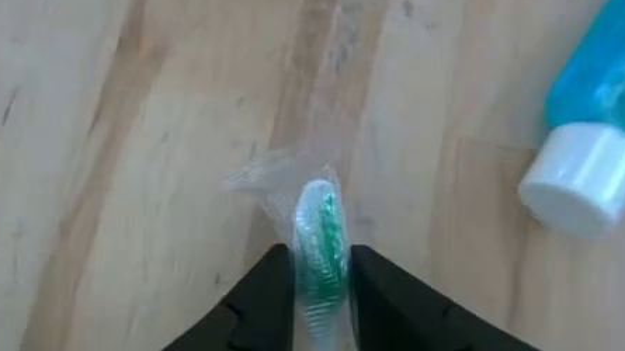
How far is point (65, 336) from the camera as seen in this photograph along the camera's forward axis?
0.10 meters

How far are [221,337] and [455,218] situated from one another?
0.265 feet

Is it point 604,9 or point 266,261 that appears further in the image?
point 604,9

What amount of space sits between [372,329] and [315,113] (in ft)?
0.20

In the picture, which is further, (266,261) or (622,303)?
(622,303)

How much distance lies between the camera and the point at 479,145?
0.13 m

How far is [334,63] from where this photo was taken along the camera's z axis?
0.13m

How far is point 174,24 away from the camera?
4.90 inches

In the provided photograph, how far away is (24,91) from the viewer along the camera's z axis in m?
0.11

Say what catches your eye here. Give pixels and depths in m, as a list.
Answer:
- wrapped green toothbrush [318, 274]: 0.103 m

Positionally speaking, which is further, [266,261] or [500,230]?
[500,230]

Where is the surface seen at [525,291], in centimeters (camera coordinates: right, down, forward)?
(5.6, 3.0, 12.3)

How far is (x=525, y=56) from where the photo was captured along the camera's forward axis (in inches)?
5.44

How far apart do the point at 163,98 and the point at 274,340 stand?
3.13 inches

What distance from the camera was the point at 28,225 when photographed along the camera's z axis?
0.11 m

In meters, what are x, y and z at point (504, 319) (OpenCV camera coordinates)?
(0.049, 0.037, 0.121)

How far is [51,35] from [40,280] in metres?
0.07

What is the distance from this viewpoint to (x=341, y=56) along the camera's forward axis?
0.426 feet
